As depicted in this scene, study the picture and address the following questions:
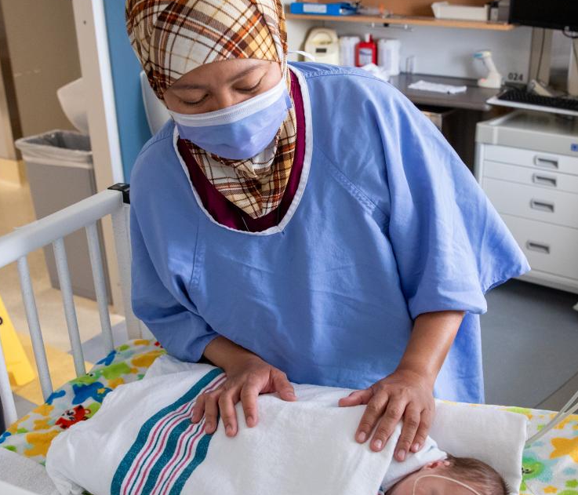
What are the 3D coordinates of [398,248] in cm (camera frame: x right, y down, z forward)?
(18, 0, 118)

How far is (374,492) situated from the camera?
1.02 metres

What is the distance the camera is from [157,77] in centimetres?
106

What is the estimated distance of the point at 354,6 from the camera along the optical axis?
3.74 metres

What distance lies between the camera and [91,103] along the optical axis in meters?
2.96

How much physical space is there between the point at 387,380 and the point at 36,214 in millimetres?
2731

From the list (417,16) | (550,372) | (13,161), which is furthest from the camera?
(13,161)

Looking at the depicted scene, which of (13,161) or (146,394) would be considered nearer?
(146,394)

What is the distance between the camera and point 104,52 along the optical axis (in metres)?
2.85

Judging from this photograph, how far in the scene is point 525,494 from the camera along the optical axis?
114cm

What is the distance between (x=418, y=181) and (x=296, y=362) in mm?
361

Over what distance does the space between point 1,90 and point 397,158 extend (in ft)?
14.0

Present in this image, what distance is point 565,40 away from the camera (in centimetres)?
337

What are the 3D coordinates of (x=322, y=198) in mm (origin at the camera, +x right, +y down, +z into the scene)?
(53, -78, 1161)

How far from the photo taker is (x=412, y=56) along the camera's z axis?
12.7 feet

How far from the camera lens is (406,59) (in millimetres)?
3885

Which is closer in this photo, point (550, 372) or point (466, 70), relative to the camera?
point (550, 372)

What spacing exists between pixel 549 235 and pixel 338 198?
2256 mm

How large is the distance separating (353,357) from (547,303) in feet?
7.62

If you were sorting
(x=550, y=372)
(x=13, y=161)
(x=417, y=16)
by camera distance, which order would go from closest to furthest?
(x=550, y=372) → (x=417, y=16) → (x=13, y=161)

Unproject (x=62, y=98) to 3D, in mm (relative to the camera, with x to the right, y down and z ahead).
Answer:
(-963, -633, 3143)

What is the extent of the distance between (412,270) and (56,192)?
8.09ft

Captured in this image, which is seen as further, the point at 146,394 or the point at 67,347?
the point at 67,347
